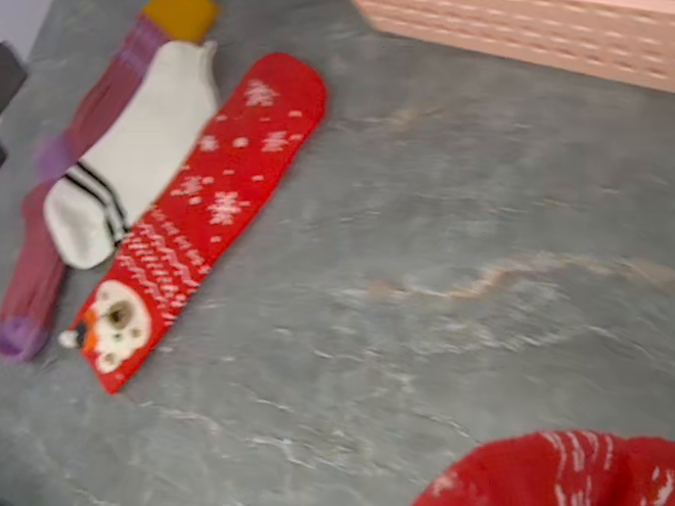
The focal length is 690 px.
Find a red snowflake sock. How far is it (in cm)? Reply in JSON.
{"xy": [185, 232], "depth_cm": 46.7}
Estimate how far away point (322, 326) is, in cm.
40.5
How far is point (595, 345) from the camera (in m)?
0.325
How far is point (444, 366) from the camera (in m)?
0.361
